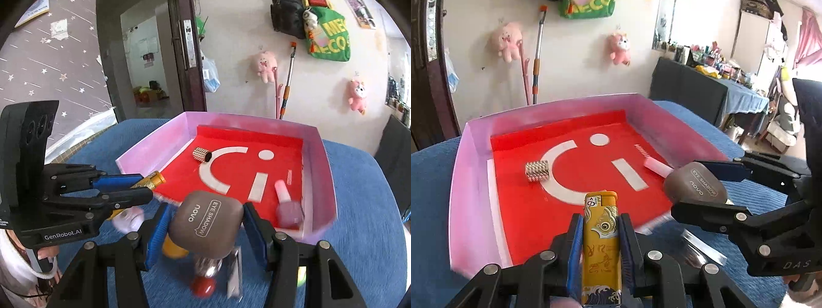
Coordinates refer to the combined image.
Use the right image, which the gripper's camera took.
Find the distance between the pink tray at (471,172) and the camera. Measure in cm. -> About 21 centimeters.
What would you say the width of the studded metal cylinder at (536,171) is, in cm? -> About 3 centimeters.
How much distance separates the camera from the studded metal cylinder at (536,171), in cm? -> About 23 centimeters.
